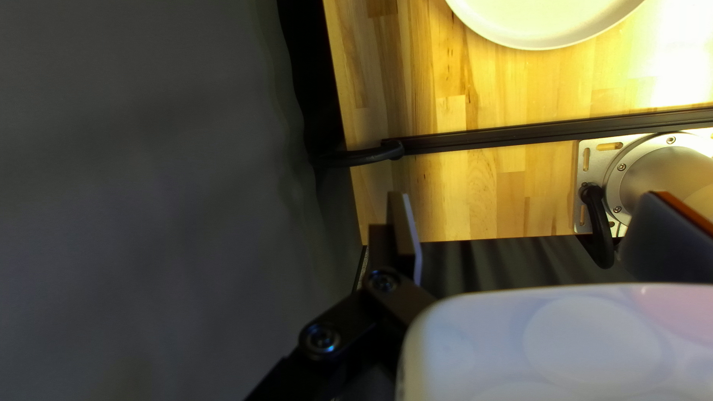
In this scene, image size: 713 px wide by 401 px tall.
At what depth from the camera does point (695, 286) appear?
0.259 ft

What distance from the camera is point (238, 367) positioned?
0.411m

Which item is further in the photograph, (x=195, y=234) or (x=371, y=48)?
(x=371, y=48)

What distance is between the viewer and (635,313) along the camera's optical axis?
0.072 metres

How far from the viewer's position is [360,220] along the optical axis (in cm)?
57.2

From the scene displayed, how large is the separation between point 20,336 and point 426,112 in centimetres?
42.9

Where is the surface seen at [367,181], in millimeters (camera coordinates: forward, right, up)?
(544, 15, 40)

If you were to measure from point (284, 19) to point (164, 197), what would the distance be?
1.175 ft

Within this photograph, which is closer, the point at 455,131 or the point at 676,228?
the point at 676,228

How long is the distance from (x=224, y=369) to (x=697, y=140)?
55.7 centimetres

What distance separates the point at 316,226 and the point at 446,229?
8.42 inches

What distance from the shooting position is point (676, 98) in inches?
17.31

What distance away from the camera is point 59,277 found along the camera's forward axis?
24.2 centimetres

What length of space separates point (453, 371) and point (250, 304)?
1.343ft

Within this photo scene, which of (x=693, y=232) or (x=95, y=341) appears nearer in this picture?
(x=693, y=232)

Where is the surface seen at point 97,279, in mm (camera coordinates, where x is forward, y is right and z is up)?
(266, -175, -47)

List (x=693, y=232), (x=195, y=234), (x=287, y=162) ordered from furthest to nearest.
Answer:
(x=287, y=162), (x=195, y=234), (x=693, y=232)

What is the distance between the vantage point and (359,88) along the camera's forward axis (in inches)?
19.21

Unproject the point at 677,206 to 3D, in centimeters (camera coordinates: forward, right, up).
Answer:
(12.7, 10.4, 0.1)

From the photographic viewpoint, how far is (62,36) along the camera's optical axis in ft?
0.839

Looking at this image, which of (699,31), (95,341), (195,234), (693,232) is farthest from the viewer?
(699,31)

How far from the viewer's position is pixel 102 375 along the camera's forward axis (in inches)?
10.39

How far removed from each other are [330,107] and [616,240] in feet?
1.362
